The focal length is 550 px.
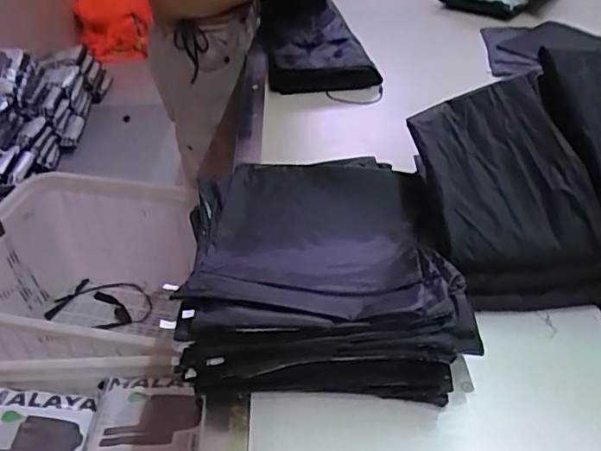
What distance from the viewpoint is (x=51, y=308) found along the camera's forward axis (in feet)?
5.727

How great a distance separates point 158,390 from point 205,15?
2.525 feet

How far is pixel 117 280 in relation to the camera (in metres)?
1.875

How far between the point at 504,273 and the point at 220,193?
1.343 ft

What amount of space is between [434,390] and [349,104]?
741mm

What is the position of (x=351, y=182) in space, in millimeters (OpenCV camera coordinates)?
(76, -64, 825)

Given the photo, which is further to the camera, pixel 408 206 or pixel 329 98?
pixel 329 98

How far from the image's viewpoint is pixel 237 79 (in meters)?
1.326

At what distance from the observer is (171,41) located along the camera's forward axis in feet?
3.827

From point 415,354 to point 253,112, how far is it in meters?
0.686

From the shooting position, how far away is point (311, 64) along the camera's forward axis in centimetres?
118.1

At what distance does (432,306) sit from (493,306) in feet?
0.481

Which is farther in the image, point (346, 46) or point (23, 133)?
point (23, 133)

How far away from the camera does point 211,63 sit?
126.1cm

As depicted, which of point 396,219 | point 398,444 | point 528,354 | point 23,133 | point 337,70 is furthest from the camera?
point 23,133

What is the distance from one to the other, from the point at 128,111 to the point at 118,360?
61.45 inches

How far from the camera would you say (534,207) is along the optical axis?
2.198 feet

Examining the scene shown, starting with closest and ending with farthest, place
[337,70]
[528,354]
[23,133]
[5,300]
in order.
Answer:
[528,354] < [337,70] < [5,300] < [23,133]

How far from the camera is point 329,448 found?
54.2 cm

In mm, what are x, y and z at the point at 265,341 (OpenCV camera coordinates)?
(-35, 118, 557)

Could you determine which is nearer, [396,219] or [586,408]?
[586,408]

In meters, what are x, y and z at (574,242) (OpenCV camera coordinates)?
(0.319, 0.020, 0.641)

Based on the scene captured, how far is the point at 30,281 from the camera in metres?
1.678
